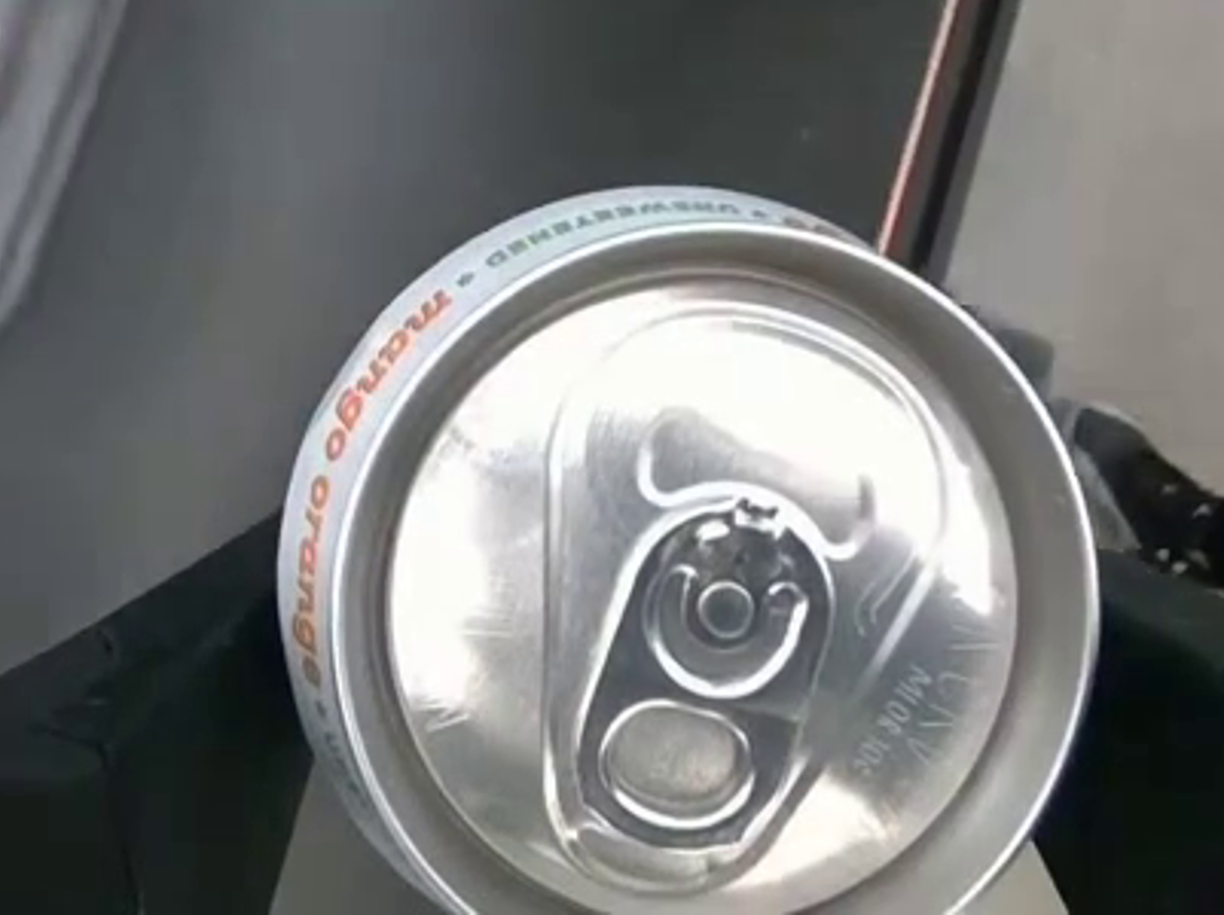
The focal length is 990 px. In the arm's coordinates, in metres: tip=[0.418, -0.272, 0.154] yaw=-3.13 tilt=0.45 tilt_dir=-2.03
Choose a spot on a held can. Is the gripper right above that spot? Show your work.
Held can: at (694, 568)
Where the gripper would land: (636, 548)
Gap right in the picture ≈ -0.009 m (measured in the arm's xy plane; from this camera angle, the point appears right of the landing spot)
Gap up in the picture ≈ 0.004 m
Picture right, in the arm's axes = (cos(yaw), sin(yaw)) = (cos(-3.13), sin(-3.13)) = (-1.000, -0.012)
Picture up, in the arm's axes = (-sin(yaw), cos(yaw)) = (0.012, -1.000)
Move = gap right · picture right + gap up · picture up = -0.009 · (-1.000, -0.012) + 0.004 · (0.012, -1.000) = (0.009, -0.004) m
Target = tip + move = (0.418, -0.272) + (0.009, -0.004) = (0.427, -0.276) m
Length of the move = √(0.009² + (-0.004)²) = 0.010 m
Lined up (within 0.02 m)? 0.010 < 0.02, so yes
